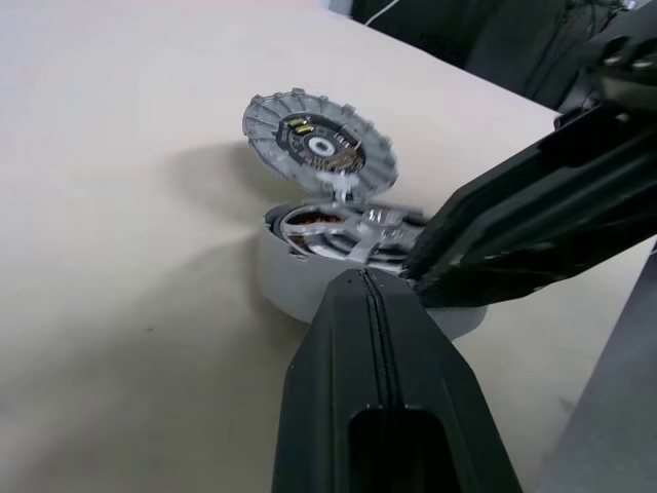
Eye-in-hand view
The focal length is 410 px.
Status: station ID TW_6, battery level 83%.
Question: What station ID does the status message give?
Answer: TW_6

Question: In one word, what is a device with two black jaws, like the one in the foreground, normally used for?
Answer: Gripping

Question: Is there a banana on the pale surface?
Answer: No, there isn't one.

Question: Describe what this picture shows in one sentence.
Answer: A black two-jawed gripper reaches towards a round grey mechanical part on a pale surface, with a toothed-edge disc tilted up at its top.

Question: Is the spot at 540,172 or is the spot at 325,154 the farther one from the camera?
Answer: The spot at 325,154

Question: At what distance from the camera does the lid @ 320,144 appear, in cm? Round it.
Answer: About 22 centimetres

